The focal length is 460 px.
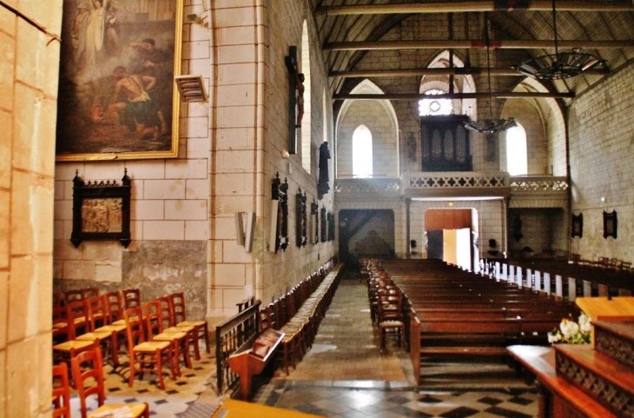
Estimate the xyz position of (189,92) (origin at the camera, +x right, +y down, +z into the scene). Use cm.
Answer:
(-192, -175, 696)

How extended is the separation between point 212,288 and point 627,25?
15.9m

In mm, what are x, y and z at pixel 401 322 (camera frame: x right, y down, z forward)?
(1269, 1705, 6922)

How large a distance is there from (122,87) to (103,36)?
3.07 ft

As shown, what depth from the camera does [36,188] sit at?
78.9 inches

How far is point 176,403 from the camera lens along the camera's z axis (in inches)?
177

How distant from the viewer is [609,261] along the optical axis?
1622 cm

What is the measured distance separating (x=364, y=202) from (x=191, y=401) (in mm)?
16463

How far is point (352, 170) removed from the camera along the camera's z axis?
73.4 ft

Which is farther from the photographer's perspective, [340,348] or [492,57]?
[492,57]

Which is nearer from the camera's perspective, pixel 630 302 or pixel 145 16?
pixel 630 302

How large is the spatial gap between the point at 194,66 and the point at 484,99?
16.3 meters

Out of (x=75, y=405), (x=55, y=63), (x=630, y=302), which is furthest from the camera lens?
(x=75, y=405)

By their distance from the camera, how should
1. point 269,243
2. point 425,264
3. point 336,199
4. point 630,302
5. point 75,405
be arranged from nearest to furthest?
point 630,302, point 75,405, point 269,243, point 425,264, point 336,199

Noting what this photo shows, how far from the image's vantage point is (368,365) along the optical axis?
5918 millimetres

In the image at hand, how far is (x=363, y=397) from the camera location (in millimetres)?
4762

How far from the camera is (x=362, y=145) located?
74.1 feet

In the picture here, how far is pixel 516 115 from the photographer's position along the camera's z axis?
2266 cm

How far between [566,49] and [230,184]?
17.1 metres

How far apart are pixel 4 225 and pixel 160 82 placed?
634 cm

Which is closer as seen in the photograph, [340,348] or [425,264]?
[340,348]

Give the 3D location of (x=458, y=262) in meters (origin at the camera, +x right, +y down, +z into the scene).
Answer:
(6.92, 2.58, 22.50)

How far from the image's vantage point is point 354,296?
518 inches
